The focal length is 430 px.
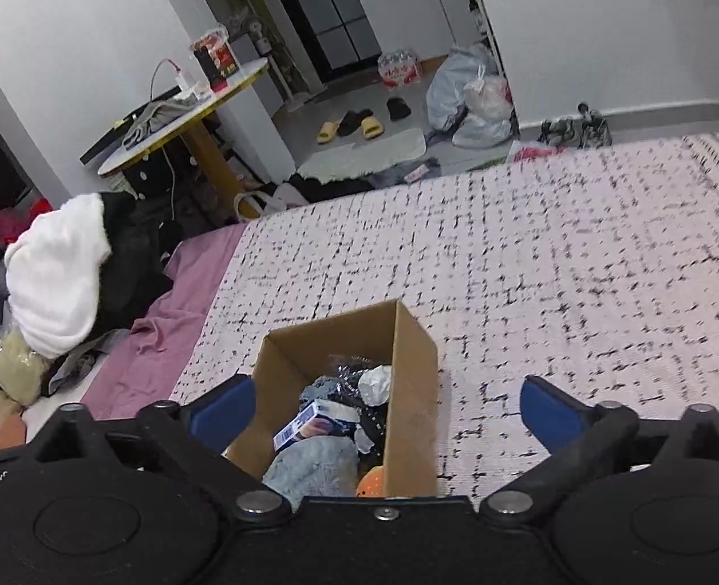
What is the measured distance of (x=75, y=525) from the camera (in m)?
0.044

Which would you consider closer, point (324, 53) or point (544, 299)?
point (544, 299)

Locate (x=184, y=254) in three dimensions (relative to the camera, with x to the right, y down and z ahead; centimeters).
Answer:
(-38.7, -8.0, 88.4)

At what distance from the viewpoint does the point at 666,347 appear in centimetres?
32.5

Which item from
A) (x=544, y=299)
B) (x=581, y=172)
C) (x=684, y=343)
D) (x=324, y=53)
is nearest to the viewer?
(x=684, y=343)

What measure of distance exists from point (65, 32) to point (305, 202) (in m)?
1.327

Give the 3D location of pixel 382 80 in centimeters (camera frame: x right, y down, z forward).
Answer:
(13.1, -131.8, 243.4)

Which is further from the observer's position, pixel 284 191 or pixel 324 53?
pixel 324 53

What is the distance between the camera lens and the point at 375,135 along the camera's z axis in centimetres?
202.1

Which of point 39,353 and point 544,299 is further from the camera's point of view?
point 39,353

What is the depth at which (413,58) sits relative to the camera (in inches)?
92.19

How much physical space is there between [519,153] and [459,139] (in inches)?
14.51

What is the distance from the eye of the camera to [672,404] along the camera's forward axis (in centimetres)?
28.9

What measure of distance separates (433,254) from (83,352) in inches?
28.18

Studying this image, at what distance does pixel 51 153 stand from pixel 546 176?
68.08 inches

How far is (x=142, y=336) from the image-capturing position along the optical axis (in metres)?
0.741

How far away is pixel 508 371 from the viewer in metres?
0.392

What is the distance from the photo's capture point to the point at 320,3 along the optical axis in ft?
8.894

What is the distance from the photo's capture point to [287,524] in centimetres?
5.5

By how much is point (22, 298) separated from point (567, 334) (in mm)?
992

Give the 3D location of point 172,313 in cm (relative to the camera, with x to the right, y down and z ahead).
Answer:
(-34.4, 4.0, 73.1)

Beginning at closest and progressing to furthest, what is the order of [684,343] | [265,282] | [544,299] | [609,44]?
[684,343]
[544,299]
[265,282]
[609,44]

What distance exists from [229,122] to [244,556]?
191.0 cm
